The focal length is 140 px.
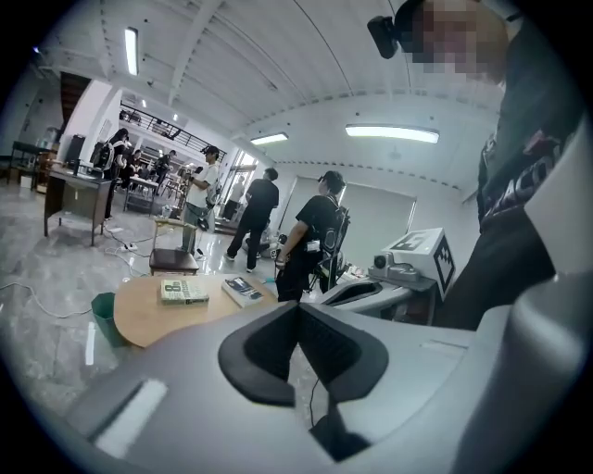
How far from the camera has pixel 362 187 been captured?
332.8 centimetres

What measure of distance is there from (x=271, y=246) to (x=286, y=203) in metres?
1.838

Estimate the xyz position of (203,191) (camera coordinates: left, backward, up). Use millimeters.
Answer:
(1299, -1697, 611)

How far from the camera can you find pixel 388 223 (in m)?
2.911

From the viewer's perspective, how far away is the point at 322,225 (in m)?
1.076

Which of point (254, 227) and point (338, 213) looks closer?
point (338, 213)

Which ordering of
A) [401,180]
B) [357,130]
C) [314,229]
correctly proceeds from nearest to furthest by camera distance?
[314,229] < [357,130] < [401,180]

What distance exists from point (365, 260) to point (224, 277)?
309.3 cm

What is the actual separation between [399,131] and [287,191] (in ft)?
12.310

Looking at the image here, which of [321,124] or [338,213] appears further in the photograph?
[321,124]

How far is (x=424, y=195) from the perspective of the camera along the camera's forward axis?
2.375 meters

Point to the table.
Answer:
(158, 319)

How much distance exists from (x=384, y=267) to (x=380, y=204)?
11.644 ft

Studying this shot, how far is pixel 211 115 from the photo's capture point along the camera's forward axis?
2.613 m

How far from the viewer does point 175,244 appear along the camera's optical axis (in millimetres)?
2058

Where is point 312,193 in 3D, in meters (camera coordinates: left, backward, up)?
(-0.503, -4.199, 1.295)

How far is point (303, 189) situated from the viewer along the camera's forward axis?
14.435ft

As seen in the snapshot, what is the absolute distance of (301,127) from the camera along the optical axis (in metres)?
2.444
